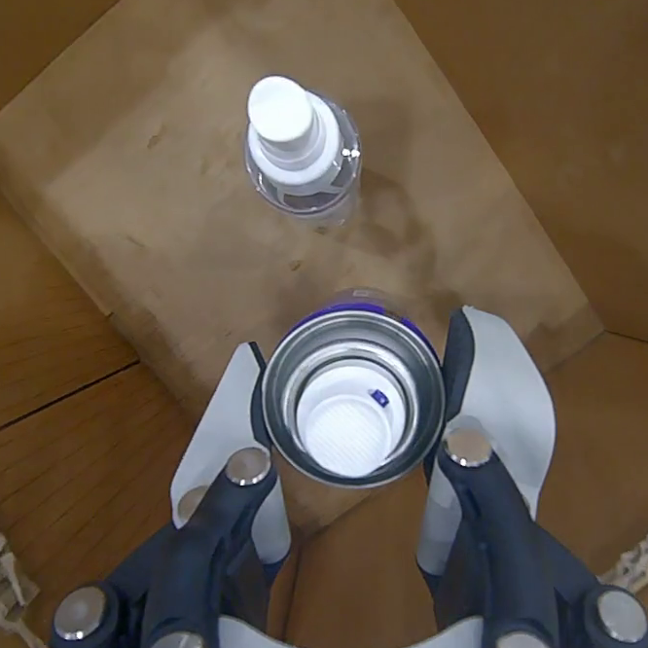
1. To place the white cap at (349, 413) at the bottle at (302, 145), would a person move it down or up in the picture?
up
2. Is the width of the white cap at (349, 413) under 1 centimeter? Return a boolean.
false
